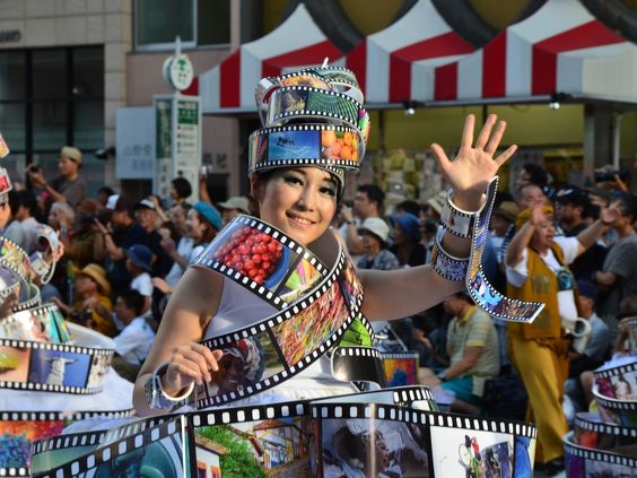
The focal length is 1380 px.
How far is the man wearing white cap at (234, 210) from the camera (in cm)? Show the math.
Endpoints: (221, 214), (249, 201)
Physical size ≈ 24.4 cm
Size in pixels = sqrt((249 - 221)^2 + (214 - 201)^2) = 31 px
Distance from the camera = focal length * physical size / size in pixels = 1380 * 24.4 / 31 = 1086.2 cm
